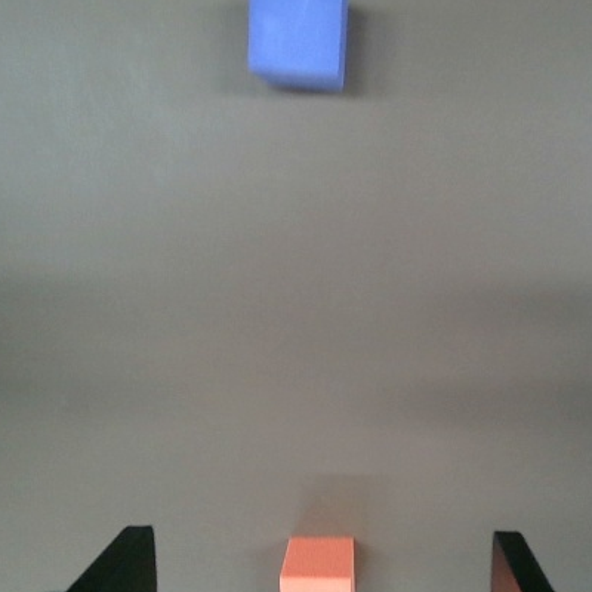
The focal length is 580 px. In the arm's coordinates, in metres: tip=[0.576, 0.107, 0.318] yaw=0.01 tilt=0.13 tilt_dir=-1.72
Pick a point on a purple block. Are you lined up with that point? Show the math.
Purple block: pixel (298, 30)
Where the gripper would land: (356, 312)
Gap right in the image ~ -0.033 m
Gap up in the image ~ 0.198 m
Image right, in the arm's axes = (cos(yaw), sin(yaw)) = (cos(0.01), sin(0.01)) = (1.000, 0.010)
Image up, in the arm's axes = (-sin(yaw), cos(yaw)) = (-0.010, 1.000)
Move = gap right * image right + gap up * image up = -0.033 * (1.000, 0.010) + 0.198 * (-0.010, 1.000) = (-0.035, 0.198) m
New position = tip + move = (0.576, 0.107) + (-0.035, 0.198) = (0.541, 0.305) m
Length of the move = sqrt((-0.035)**2 + 0.198**2) = 0.201 m
Lined up (within 0.02 m)? 0.201 >= 0.02, so no
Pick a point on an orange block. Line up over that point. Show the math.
Orange block: pixel (320, 588)
Where the gripper would land: (356, 312)
Gap right in the image ~ -0.033 m
Gap up in the image ~ -0.227 m
Image right, in the arm's axes = (cos(yaw), sin(yaw)) = (cos(0.01), sin(0.01)) = (1.000, 0.010)
Image up, in the arm's axes = (-sin(yaw), cos(yaw)) = (-0.010, 1.000)
Move = gap right * image right + gap up * image up = -0.033 * (1.000, 0.010) + (-0.227) * (-0.010, 1.000) = (-0.031, -0.227) m
New position = tip + move = (0.576, 0.107) + (-0.031, -0.227) = (0.545, -0.120) m
Length of the move = sqrt((-0.031)**2 + (-0.227)**2) = 0.229 m
Lined up before moving (within 0.02 m)? 0.229 >= 0.02, so no
